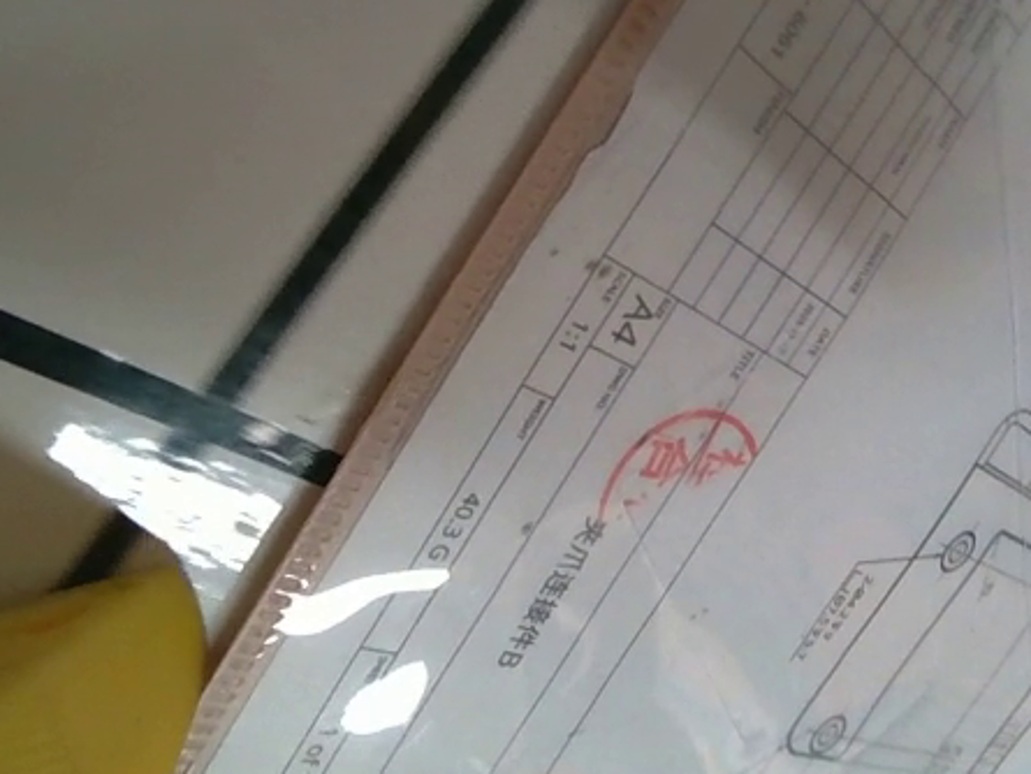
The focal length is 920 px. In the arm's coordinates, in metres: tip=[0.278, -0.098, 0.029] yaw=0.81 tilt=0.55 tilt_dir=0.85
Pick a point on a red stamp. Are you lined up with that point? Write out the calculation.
Red stamp: at (703, 446)
Spot straight below the gripper: (541, 508)
Offset right in the picture ≈ 0.023 m
Offset up in the picture ≈ 0.002 m
Picture right, in the arm's axes = (cos(yaw), sin(yaw)) = (cos(0.81), sin(0.81)) = (0.689, 0.724)
Picture up, in the arm's axes = (-sin(yaw), cos(yaw)) = (-0.724, 0.689)
Move = offset right × picture right + offset up × picture up = 0.023 × (0.689, 0.724) + 0.002 × (-0.724, 0.689) = (0.014, 0.018) m
Goal = tip + move = (0.278, -0.098) + (0.014, 0.018) = (0.292, -0.080) m
Distance to move = √(0.014² + 0.018²) = 0.023 m
Lined up (within 0.02 m)? 0.023 ≥ 0.02, so no
